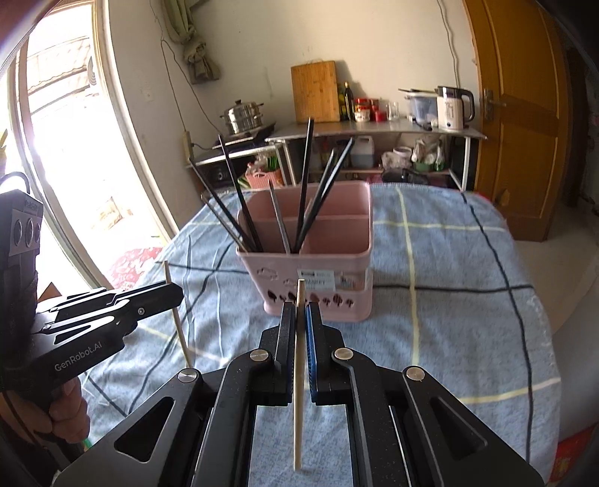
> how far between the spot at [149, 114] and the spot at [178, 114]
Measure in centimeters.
23.6
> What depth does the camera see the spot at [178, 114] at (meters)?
1.214
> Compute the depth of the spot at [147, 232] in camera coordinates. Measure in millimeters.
2175
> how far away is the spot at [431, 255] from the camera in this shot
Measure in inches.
12.5
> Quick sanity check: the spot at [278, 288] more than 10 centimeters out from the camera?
Yes.
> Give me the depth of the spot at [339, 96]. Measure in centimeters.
123.4
